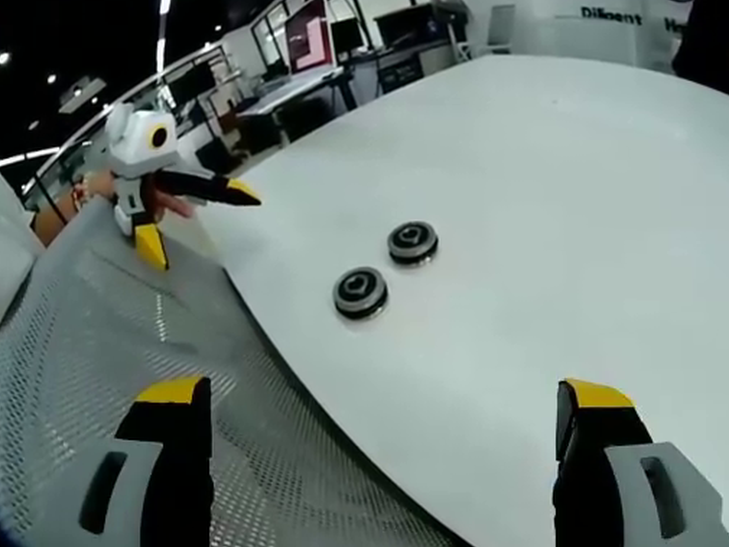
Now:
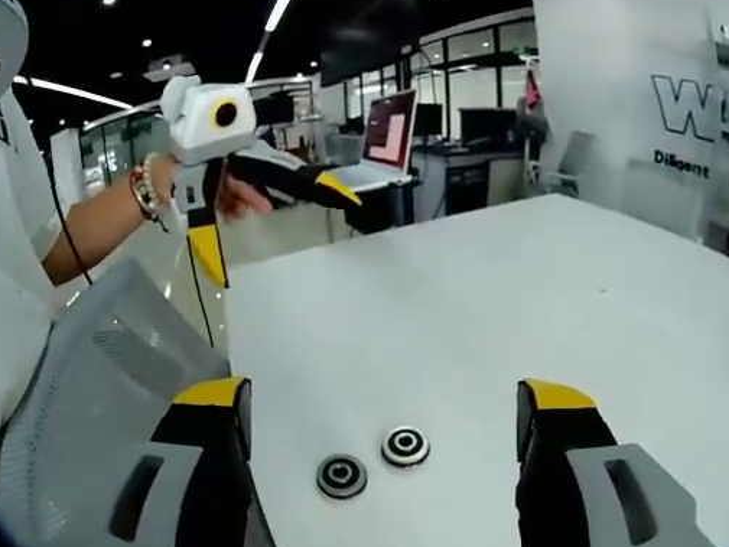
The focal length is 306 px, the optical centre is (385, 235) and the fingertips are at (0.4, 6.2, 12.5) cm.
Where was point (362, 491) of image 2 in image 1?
[383, 302]
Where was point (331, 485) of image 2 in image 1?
[349, 300]
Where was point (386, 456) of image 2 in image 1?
[394, 256]
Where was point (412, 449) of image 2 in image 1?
[418, 239]
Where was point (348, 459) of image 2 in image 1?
[361, 270]
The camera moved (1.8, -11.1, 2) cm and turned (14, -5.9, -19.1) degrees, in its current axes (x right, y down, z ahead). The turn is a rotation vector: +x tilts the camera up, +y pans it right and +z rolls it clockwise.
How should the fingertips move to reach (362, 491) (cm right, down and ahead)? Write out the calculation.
Same point in image 1: (383, 302)
Lens distortion: too large to triangulate
Depth ≈ 19.1 cm
Right of the camera ≈ -1.9 cm
Down from the camera ≈ 21.8 cm
From the fingertips = (right, down, depth) − fingertips = (-1.9, 21.8, 19.1) − (0.4, 6.2, 12.5) = (-2.3, 15.6, 6.6) cm
Between the fingers? no
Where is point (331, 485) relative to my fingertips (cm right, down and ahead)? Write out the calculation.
Same point in image 1: (349, 300)
Lens distortion: too large to triangulate
Depth ≈ 18.3 cm
Right of the camera ≈ -4.4 cm
Down from the camera ≈ 20.3 cm
From the fingertips = (right, down, depth) − fingertips = (-4.4, 20.3, 18.3) − (0.4, 6.2, 12.5) = (-4.8, 14.1, 5.8) cm
Between the fingers? no
